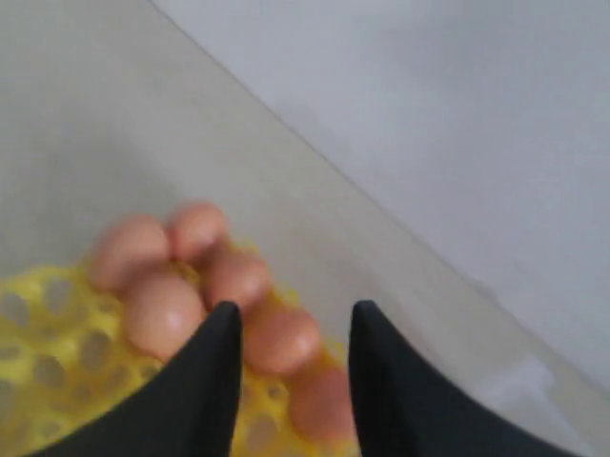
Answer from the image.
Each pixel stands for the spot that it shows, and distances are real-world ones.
| pixel [80, 18] → pixel [276, 176] length | 13 in |
| pixel [423, 296] → pixel [56, 212] length | 12 in |
| pixel [543, 156] → pixel [452, 19] length | 5 in |
| pixel [80, 18] depth value | 23 in |
